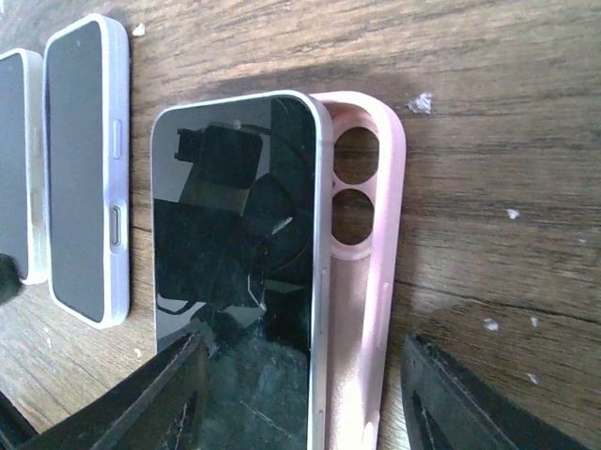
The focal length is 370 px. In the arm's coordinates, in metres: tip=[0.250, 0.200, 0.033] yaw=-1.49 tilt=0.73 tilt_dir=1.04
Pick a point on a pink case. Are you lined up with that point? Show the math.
Pink case: at (362, 266)
Going straight down, the gripper lands at: (311, 353)
Gap right in the picture ≈ 0.007 m
Gap up in the picture ≈ 0.023 m
Picture right, in the arm's axes = (cos(yaw), sin(yaw)) = (cos(-1.49), sin(-1.49)) = (0.081, -0.997)
Picture up, in the arm's axes = (-sin(yaw), cos(yaw)) = (0.997, 0.081)
Move = gap right * picture right + gap up * picture up = 0.007 * (0.081, -0.997) + 0.023 * (0.997, 0.081) = (0.023, -0.005) m
Goal = tip + move = (0.250, 0.200) + (0.023, -0.005) = (0.273, 0.195) m
Distance to move = sqrt(0.023^2 + (-0.005)^2) = 0.024 m
Lined up (within 0.02 m)? 0.024 >= 0.02, so no
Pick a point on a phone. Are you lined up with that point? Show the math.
Phone: at (242, 163)
Going straight down, the gripper lands at: (311, 353)
Gap right in the picture ≈ -0.022 m
Gap up in the picture ≈ 0.052 m
Picture right, in the arm's axes = (cos(yaw), sin(yaw)) = (cos(-1.49), sin(-1.49)) = (0.081, -0.997)
Picture up, in the arm's axes = (-sin(yaw), cos(yaw)) = (0.997, 0.081)
Move = gap right * picture right + gap up * picture up = -0.022 * (0.081, -0.997) + 0.052 * (0.997, 0.081) = (0.050, 0.026) m
Goal = tip + move = (0.250, 0.200) + (0.050, 0.026) = (0.300, 0.226) m
Distance to move = sqrt(0.050^2 + 0.026^2) = 0.056 m
Lined up (within 0.02 m)? 0.056 >= 0.02, so no
